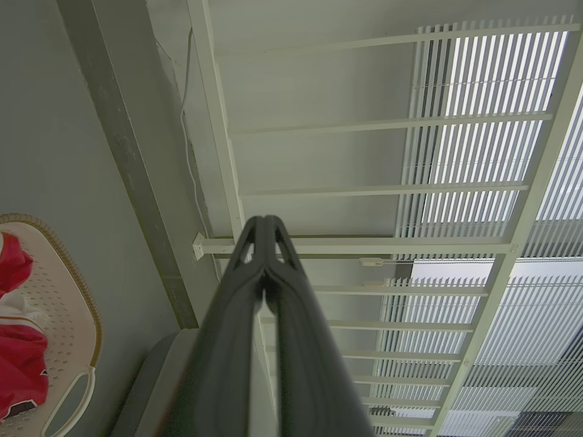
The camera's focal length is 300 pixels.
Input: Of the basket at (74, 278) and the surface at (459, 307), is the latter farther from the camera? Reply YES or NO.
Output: YES.
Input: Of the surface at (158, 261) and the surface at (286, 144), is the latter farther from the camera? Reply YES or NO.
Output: YES.
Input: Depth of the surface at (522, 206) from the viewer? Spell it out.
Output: Eight hundred sixty-nine millimetres.
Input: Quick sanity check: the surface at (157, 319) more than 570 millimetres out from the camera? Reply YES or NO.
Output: YES.
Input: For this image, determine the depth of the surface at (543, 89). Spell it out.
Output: Eight hundred twenty-five millimetres.
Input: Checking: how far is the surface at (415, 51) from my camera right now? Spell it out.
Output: Seven hundred ninety-eight millimetres.
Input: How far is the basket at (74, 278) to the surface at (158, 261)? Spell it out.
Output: Four hundred fifty-four millimetres.
